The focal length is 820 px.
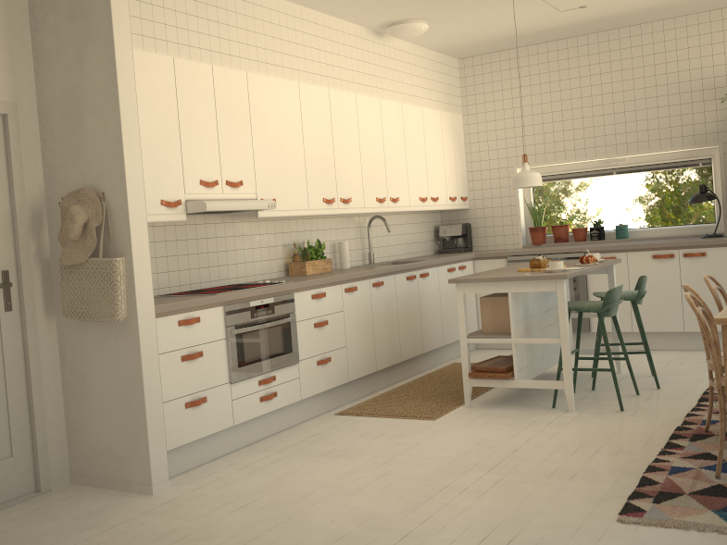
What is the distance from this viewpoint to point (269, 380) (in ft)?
16.4

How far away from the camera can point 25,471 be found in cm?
419

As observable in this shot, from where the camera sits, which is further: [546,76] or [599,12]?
[546,76]

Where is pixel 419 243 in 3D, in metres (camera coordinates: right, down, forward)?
(0.56, -0.29, 8.16)

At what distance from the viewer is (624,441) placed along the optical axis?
4.43 m

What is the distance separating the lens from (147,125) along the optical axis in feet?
14.9

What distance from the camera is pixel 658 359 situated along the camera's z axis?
6.74 m

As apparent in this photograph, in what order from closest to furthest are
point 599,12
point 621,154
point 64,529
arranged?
1. point 64,529
2. point 599,12
3. point 621,154

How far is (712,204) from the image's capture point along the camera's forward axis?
24.5 ft

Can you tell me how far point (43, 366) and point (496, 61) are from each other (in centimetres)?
556

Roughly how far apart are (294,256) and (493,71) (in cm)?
334

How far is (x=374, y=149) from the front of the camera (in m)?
6.76

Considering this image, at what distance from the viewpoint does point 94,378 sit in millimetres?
4235

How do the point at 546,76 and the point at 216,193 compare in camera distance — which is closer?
the point at 216,193

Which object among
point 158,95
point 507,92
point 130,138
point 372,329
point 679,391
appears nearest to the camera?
point 130,138

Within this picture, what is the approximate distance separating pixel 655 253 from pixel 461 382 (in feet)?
6.92

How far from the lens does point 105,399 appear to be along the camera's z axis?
4.21 metres

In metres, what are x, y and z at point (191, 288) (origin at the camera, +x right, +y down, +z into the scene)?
(-1.11, 0.10, 5.27)

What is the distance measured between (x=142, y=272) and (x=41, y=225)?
2.23ft

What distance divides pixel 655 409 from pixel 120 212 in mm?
3357

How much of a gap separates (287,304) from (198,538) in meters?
1.99

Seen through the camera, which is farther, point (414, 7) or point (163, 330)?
point (414, 7)

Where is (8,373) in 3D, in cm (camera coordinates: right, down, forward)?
(-180, 51, 413)
